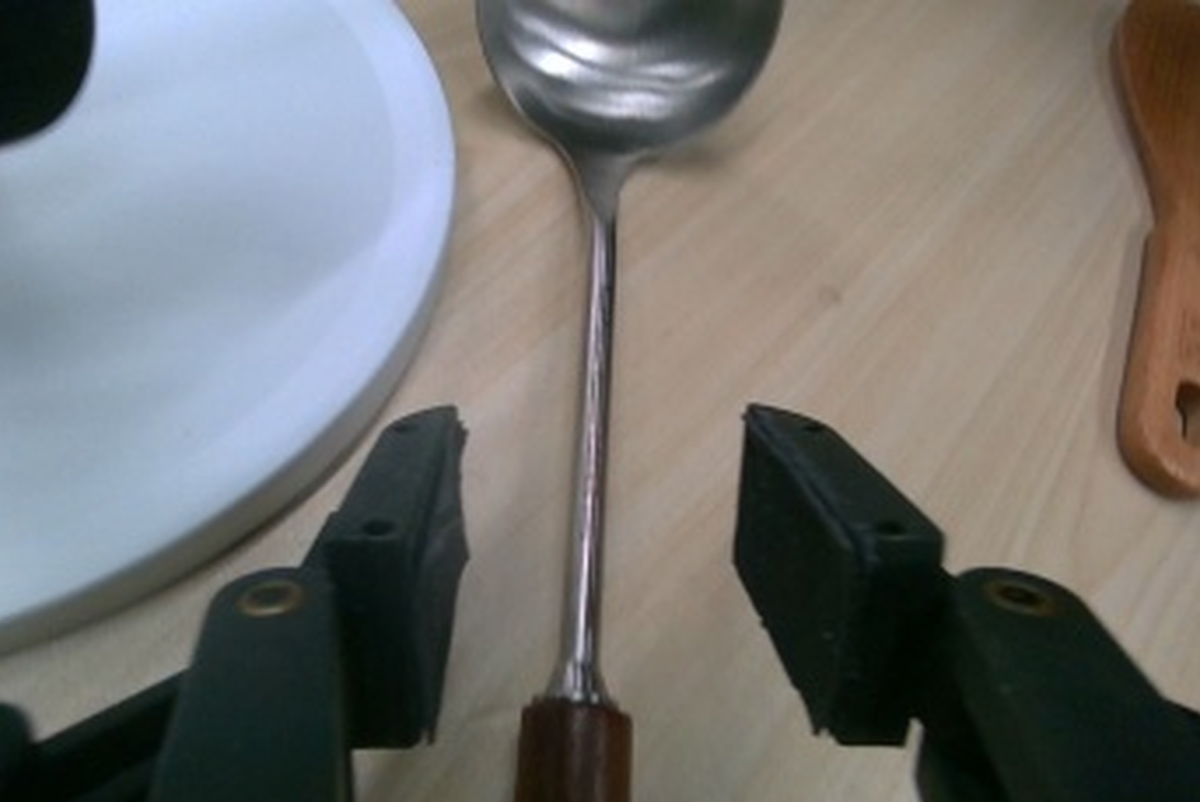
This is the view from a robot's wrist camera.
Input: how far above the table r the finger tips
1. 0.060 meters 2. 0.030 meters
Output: 2. 0.030 meters
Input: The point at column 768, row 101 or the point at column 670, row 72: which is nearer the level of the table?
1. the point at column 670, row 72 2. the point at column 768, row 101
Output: 2. the point at column 768, row 101
